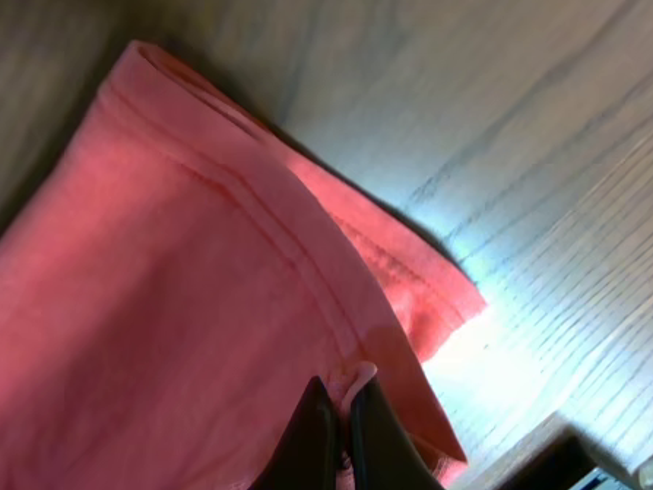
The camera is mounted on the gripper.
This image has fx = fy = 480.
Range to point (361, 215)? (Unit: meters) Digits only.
0.175

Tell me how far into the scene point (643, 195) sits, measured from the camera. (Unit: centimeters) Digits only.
19.0

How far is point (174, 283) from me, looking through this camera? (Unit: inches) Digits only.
6.7

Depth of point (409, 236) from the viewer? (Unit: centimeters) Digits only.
18.1

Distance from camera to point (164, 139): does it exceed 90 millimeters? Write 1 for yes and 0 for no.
1

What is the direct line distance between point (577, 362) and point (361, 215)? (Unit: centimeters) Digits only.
13.8

